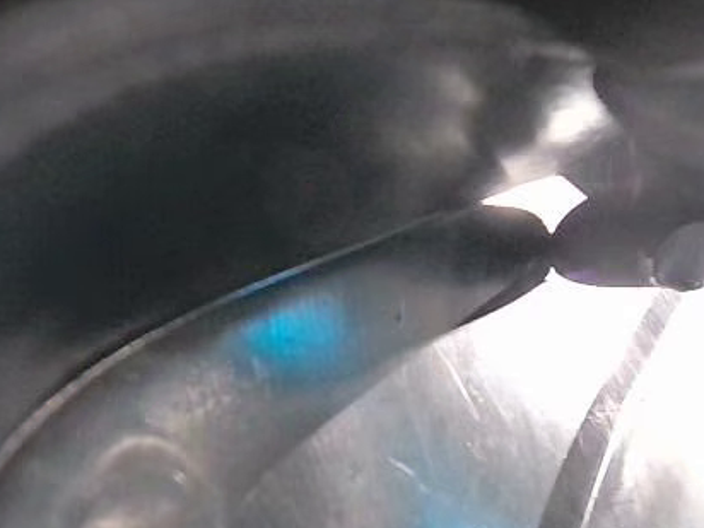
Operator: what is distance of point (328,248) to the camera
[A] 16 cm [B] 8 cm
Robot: B
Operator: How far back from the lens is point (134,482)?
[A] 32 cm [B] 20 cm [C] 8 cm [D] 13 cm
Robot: C
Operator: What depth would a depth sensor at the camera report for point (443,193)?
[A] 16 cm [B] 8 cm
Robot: B
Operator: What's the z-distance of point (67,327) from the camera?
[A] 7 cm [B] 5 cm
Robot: A
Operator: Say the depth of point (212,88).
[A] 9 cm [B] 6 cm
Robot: B
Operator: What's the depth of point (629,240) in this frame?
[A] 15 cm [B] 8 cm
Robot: B
